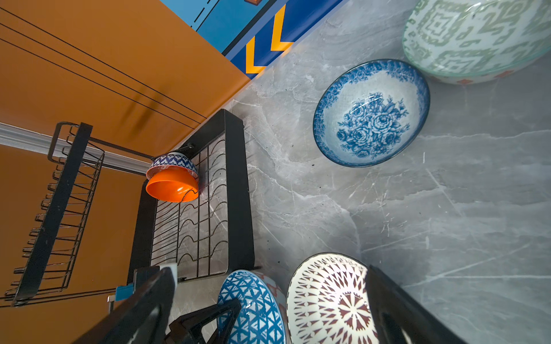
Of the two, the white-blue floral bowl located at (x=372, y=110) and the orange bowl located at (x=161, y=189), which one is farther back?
the orange bowl
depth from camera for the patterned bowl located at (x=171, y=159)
about 438 mm
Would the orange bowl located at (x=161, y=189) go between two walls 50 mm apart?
no
